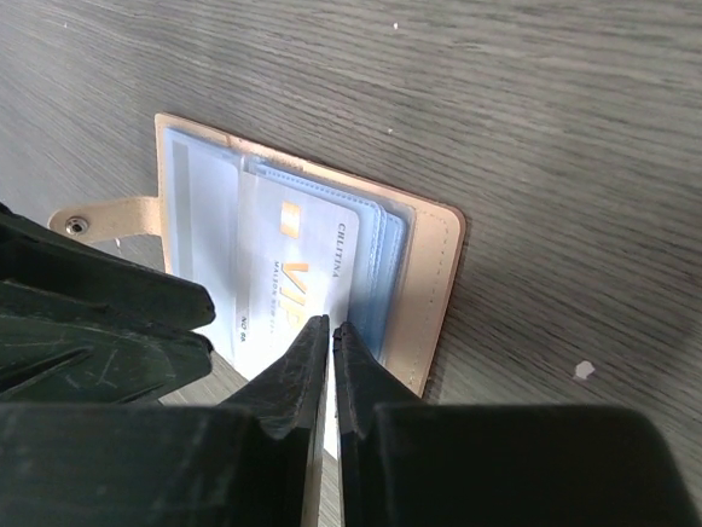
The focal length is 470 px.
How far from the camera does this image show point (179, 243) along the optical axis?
221mm

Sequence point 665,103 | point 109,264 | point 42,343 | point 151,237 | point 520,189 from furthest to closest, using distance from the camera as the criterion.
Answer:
point 151,237 > point 109,264 > point 42,343 > point 520,189 > point 665,103

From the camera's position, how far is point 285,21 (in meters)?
0.147

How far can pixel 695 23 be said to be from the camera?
0.081 meters

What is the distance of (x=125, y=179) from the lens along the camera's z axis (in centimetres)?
26.3

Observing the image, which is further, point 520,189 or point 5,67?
point 5,67

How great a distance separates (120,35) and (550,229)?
0.220 metres

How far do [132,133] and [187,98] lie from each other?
63 mm

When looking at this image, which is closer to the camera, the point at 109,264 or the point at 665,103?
the point at 665,103

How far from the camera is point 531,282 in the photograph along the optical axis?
0.113m

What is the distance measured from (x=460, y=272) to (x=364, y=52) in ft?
0.213

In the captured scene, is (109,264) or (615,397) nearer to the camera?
(615,397)

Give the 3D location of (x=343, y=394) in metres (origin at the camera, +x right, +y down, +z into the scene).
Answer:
(-0.001, 0.024, 0.087)

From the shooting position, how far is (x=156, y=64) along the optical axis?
208mm

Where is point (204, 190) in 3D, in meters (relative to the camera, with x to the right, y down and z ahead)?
(-0.060, -0.030, 0.195)

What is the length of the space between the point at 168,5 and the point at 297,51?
8.1 centimetres

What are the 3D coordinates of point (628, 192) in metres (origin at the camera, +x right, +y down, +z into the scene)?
(0.055, -0.014, 0.094)

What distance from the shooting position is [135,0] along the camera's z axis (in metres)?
0.206

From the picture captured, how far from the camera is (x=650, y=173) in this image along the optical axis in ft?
0.298

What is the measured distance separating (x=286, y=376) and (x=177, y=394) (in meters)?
0.226

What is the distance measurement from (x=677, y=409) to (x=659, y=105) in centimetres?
6.0

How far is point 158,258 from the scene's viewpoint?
0.840ft

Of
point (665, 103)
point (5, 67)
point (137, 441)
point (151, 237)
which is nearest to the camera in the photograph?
point (137, 441)
